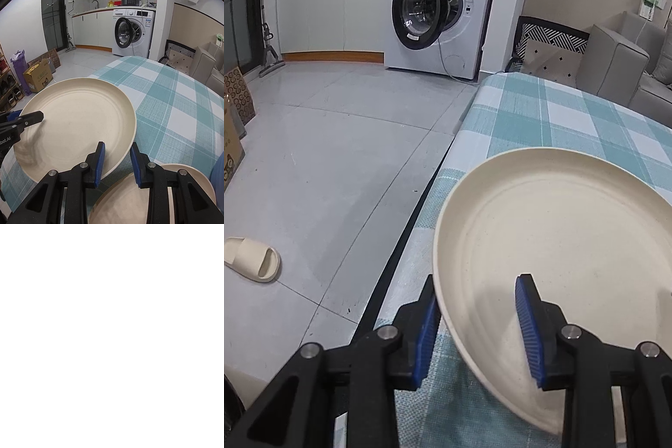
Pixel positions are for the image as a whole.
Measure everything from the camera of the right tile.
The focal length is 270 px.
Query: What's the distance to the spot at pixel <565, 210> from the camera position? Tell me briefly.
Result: The spot at pixel <565, 210> has a depth from the camera of 0.171 meters.
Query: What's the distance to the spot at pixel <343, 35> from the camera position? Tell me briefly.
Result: The spot at pixel <343, 35> has a depth from the camera of 1.462 meters.
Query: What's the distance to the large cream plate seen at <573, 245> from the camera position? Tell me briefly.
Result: The large cream plate seen at <573, 245> has a depth from the camera of 0.155 meters.
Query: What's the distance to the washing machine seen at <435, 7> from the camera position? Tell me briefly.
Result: The washing machine seen at <435, 7> has a depth from the camera of 1.025 meters.
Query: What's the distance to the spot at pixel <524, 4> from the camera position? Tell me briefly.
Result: The spot at pixel <524, 4> has a depth from the camera of 1.341 meters.
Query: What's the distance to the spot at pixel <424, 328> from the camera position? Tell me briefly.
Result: The spot at pixel <424, 328> has a depth from the camera of 0.084 meters.
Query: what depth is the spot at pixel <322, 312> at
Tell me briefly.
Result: Looking through the camera, the spot at pixel <322, 312> is about 0.587 meters away.
